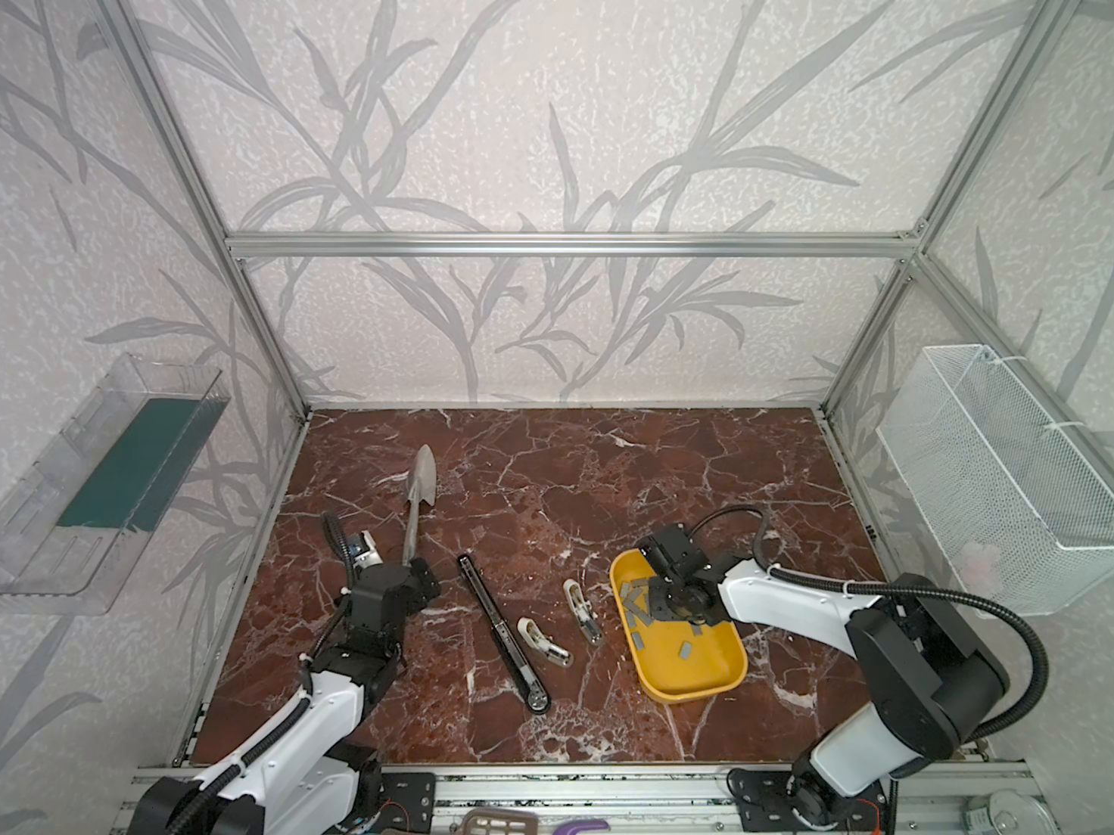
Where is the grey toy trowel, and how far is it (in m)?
(424, 485), 1.074 m
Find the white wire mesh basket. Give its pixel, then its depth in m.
(1038, 546), 0.619 m
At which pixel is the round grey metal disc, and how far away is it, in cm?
(1008, 826), 69.1 cm
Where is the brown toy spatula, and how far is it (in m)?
(480, 830), 0.740 m
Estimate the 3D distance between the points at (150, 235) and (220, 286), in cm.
17.1
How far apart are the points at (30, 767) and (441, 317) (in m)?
0.869
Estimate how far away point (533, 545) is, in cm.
101.6
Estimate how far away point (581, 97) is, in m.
0.813
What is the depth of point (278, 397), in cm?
119.5
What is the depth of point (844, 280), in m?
1.051
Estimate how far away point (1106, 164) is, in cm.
67.6
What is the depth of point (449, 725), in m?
0.825
